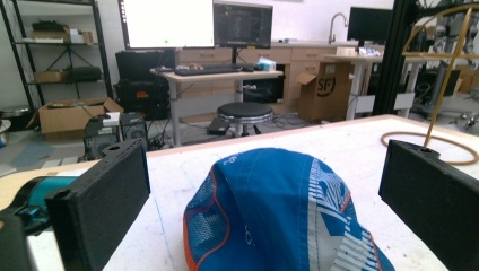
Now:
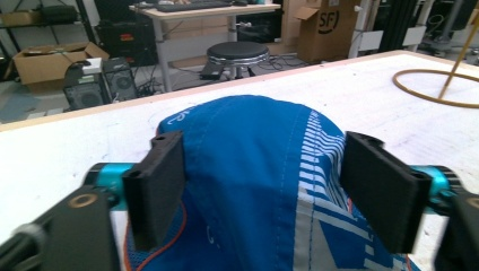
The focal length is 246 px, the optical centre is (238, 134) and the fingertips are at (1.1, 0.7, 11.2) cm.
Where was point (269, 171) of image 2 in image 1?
[292, 188]
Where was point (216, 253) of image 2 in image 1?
[252, 250]
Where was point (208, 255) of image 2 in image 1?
[246, 253]
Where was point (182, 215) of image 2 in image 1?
[226, 228]
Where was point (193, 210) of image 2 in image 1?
[236, 221]
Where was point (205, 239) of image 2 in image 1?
[244, 242]
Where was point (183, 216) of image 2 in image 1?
[227, 229]
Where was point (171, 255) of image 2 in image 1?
[221, 254]
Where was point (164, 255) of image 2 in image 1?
[216, 253]
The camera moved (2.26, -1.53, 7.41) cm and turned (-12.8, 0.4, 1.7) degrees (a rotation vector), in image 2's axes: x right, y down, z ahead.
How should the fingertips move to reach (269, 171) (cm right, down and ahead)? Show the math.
Same point in image 1: (292, 188)
Lens distortion: small
Without the rotation = (292, 188) rotated by (12.8, -0.4, -1.7) degrees = (290, 131)
Parallax in y = 131 - 171 = -40 px
Pixels from centre = 131 - 134 = -3 px
Depth = (focal length · move down - pixels from centre · move ahead) / parallax = (246 · (-1.53) - (-3) · 7.41) / (-40) = (-376.38 - (-22.23)) / (-40) = -354.15 / (-40) = 8.9 cm
Right of the camera = (x - centre x) · depth / focal length = (269 - 238) · 8.9 / 246 = 1.1 cm
Down from the camera = (y - centre y) · depth / focal length = (171 - 134) · 8.9 / 246 = 1.3 cm
From the fingertips = (right, down, depth) - fingertips = (1.1, 1.3, 8.9) - (1.1, 0.7, 11.2) = (0.0, 0.6, -2.3) cm
Between the fingers? yes
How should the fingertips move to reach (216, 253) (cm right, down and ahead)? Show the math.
Same point in image 1: (252, 250)
Lens distortion: small
Without the rotation = (252, 250) rotated by (12.8, -0.4, -1.7) degrees = (252, 188)
Parallax in y = 188 - 253 = -65 px
Pixels from centre = 188 - 134 = 54 px
Depth = (focal length · move down - pixels from centre · move ahead) / parallax = (246 · (-1.53) - 54 · 7.41) / (-65) = (-376.38 - 400.14) / (-65) = -776.52 / (-65) = 11.9 cm
Right of the camera = (x - centre x) · depth / focal length = (216 - 238) · 11.9 / 246 = -1.1 cm
Down from the camera = (y - centre y) · depth / focal length = (253 - 134) · 11.9 / 246 = 5.8 cm
From the fingertips = (right, down, depth) - fingertips = (-1.1, 5.8, 11.9) - (1.1, 0.7, 11.2) = (-2.2, 5.1, 0.7) cm
Between the fingers? no
